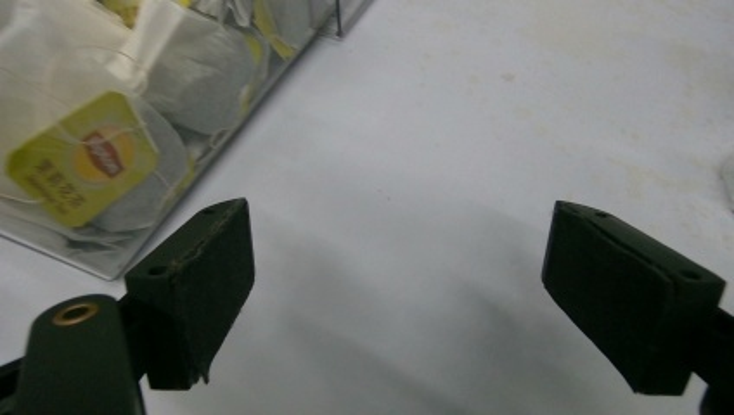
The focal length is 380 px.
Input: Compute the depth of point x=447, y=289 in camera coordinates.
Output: approximately 119 millimeters
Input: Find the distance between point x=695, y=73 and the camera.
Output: approximately 166 millimeters
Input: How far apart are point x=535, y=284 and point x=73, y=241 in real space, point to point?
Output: approximately 138 millimeters
